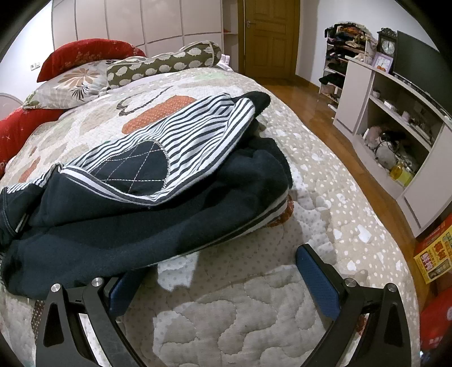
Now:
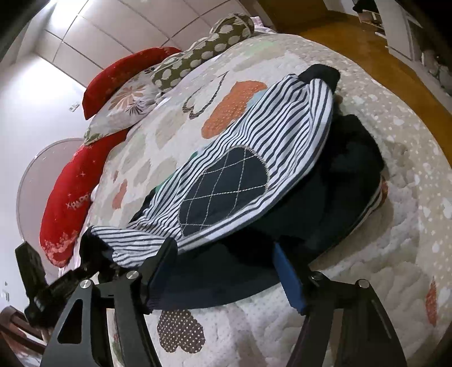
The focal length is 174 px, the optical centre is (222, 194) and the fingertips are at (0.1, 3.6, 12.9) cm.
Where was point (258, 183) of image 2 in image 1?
[156, 176]
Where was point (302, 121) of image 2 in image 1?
[218, 131]
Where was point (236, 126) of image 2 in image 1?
[155, 124]
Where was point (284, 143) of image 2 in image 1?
[193, 144]
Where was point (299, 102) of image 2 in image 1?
[222, 116]
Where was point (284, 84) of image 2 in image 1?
[215, 98]
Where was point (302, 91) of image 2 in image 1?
[229, 108]
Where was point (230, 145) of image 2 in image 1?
[141, 139]
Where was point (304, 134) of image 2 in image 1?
[216, 140]
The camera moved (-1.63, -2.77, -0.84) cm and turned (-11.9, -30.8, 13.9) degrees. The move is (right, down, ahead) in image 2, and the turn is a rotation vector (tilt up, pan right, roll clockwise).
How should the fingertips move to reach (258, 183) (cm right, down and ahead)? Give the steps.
Same point in image 1: (156, 176)
Lens distortion: small
With the camera's turn undone = (156, 176) rotated by (11.9, 30.8, -13.9) degrees = (245, 145)
Shift in y = 145 - 183 = -38 px
Pixels from centre = 145 - 194 = -49 px
Depth = (focal length * move down - pixels from centre * move ahead) / shift = (174 * (-2.77) - (-49) * (-0.84)) / (-38) = (-481.98 - 41.16) / (-38) = -523.14 / (-38) = 13.8 cm
Right of the camera = (x - centre x) * depth / focal length = (258 - 222) * 13.8 / 174 = 2.9 cm
Down from the camera = (y - centre y) * depth / focal length = (183 - 194) * 13.8 / 174 = -0.9 cm
Offset = (right, down, depth) - fingertips = (2.9, -0.9, 13.8) - (0.1, 3.6, 12.9) = (2.8, -4.5, 0.9) cm
Would closing now pinch that exact spot? no
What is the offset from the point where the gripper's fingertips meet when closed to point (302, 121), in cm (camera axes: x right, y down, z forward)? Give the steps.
Same point in image 1: (218, 131)
Lens distortion: too large to triangulate
Depth ≈ 12.4 cm
Right of the camera ≈ 6.6 cm
Down from the camera ≈ -6.1 cm
Offset = (right, down, depth) - fingertips = (6.6, -6.1, 12.4) - (0.1, 3.6, 12.9) = (6.5, -9.7, -0.5) cm
Would closing now pinch that exact spot? no
